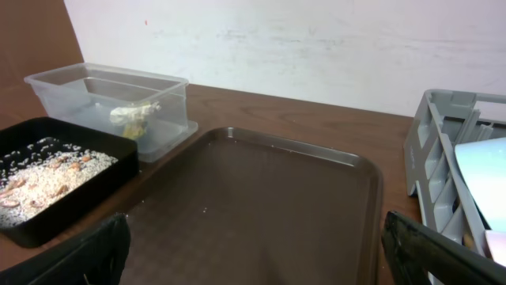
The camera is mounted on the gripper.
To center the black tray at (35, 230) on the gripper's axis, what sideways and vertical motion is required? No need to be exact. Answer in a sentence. It's 23 centimeters left and 13 centimeters down in the gripper's frame.
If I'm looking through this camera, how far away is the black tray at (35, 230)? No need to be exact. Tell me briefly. 28 centimeters or so.
